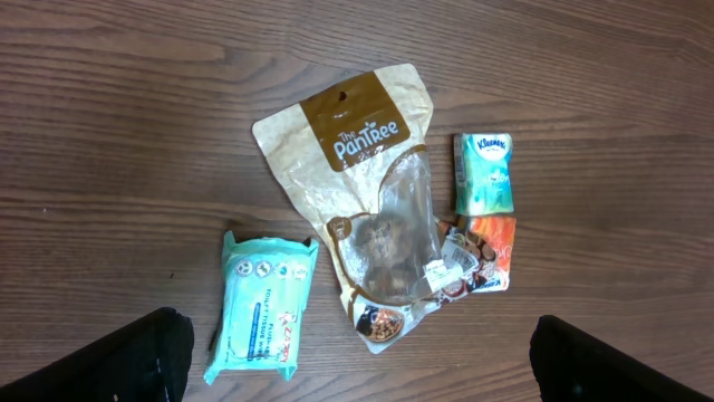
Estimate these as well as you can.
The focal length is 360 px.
Tell me which way, left or right, the TCP should go for the teal wipes pack at 269,264.
Answer:
left
What is the projected distance from the fingertips to the teal wipes pack at 269,264 along the approach direction (centimeters)? Number only.
Answer:
17.0
Estimate the left/right move needed to align the gripper with the tan PanTree snack bag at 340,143. I need it in centimeters. Number only. Count right as positive.
Answer:
-1.4
Distance the end effector must still advance to draw level with the tan PanTree snack bag (centimeters)? Number only.
Answer:
20.6
